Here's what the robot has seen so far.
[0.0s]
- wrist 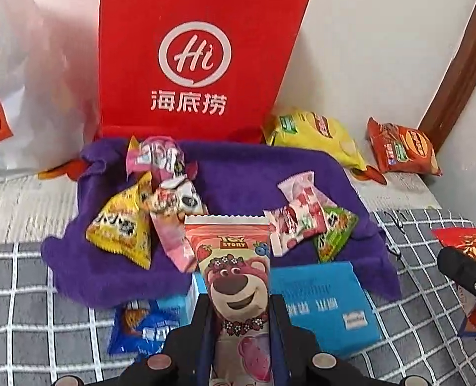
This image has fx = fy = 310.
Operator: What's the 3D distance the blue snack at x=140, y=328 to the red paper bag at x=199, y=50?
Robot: 297 mm.
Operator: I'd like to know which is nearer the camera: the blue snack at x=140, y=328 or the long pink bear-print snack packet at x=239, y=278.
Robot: The long pink bear-print snack packet.
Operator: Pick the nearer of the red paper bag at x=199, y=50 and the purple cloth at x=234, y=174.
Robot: The red paper bag.
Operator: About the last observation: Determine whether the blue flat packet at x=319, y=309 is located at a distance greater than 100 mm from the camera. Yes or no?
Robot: Yes.
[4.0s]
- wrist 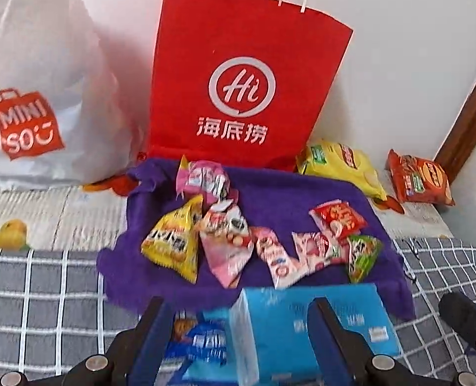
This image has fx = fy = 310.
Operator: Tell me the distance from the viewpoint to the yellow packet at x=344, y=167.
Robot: 511 mm.
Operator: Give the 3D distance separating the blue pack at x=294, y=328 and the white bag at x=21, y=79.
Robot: 369 mm.
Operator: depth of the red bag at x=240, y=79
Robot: 365 mm.
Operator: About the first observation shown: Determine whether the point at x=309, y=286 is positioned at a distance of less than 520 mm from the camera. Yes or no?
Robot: Yes.
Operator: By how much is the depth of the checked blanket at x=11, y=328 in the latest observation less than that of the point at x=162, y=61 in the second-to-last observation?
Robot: 109 mm.
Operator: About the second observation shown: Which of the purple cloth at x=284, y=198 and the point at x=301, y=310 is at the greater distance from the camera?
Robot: The purple cloth at x=284, y=198.
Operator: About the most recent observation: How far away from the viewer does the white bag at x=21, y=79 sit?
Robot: 250 mm.
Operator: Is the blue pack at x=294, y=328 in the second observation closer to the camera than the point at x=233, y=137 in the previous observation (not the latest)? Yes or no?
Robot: Yes.
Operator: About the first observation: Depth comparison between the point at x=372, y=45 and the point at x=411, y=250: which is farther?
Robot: The point at x=372, y=45.
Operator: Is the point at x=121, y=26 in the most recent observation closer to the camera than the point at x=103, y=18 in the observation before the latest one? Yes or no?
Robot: No.
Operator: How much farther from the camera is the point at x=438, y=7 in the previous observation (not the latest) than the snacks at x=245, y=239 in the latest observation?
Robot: 118 mm.
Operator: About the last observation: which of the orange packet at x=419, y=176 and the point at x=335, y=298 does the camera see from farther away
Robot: The orange packet at x=419, y=176.
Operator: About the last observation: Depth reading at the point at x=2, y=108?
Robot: 272 mm.
